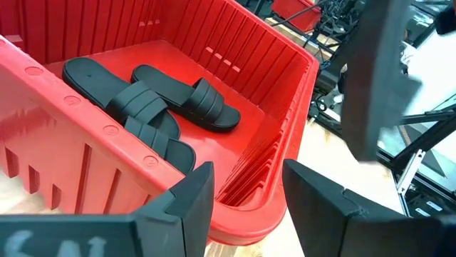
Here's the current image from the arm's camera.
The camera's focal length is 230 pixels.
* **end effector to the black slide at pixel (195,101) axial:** 384 millimetres.
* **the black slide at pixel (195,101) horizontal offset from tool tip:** Left: 84 millimetres.
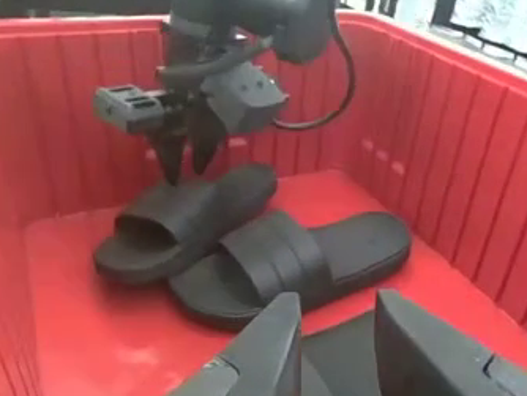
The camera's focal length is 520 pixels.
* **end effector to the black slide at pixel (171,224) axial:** 328 millimetres.
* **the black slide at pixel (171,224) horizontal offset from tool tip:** Left: 117 millimetres.
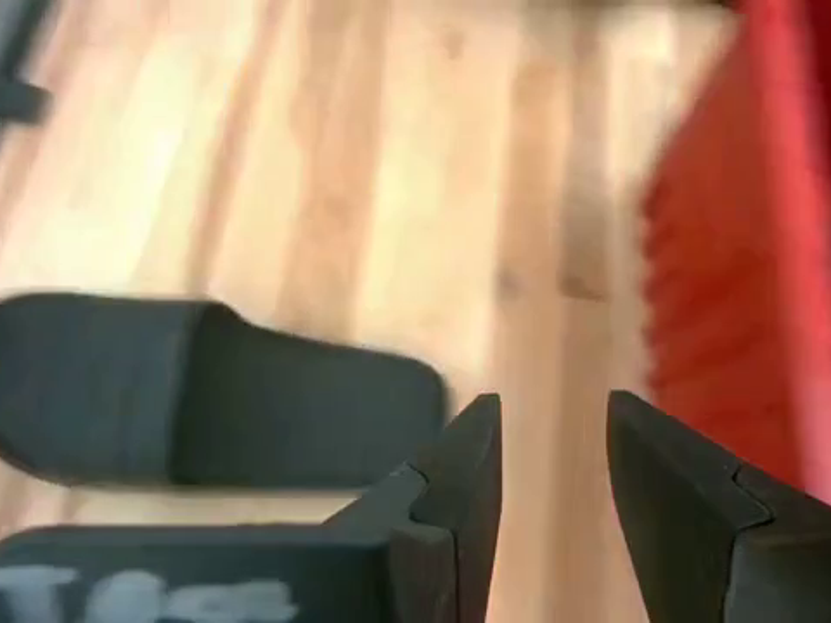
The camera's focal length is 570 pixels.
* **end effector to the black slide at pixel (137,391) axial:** 139 millimetres.
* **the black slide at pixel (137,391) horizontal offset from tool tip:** Left: 183 millimetres.
